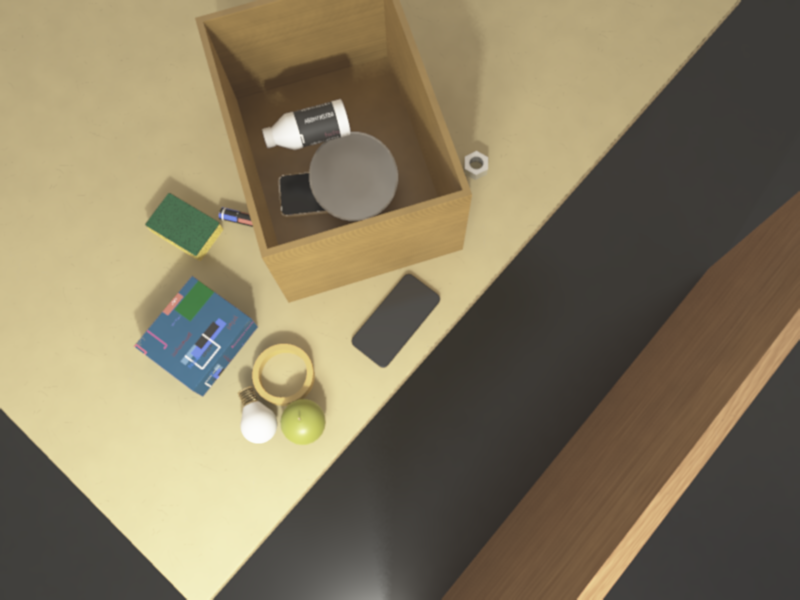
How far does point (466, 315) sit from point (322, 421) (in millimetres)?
1111

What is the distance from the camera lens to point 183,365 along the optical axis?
1136mm

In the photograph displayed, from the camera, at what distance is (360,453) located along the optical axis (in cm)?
207.6

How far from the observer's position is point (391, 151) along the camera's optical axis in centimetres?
129.1

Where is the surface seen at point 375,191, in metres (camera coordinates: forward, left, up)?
(1.256, 0.041, 0.182)

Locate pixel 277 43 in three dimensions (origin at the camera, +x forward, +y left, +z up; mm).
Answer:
(1218, 199, 417)

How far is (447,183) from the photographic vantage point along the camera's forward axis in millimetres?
1134

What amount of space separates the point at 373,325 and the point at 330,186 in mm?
246

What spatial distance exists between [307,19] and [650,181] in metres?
1.430

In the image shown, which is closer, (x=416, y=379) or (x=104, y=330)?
(x=104, y=330)

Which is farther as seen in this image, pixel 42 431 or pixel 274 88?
pixel 274 88

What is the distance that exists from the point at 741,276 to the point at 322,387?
2.893 feet

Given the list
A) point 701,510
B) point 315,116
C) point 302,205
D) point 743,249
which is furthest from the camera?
point 701,510

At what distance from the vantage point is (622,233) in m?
2.240

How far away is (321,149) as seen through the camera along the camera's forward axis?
1222 millimetres

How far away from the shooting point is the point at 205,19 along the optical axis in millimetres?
1119

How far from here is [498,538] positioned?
184.5 centimetres
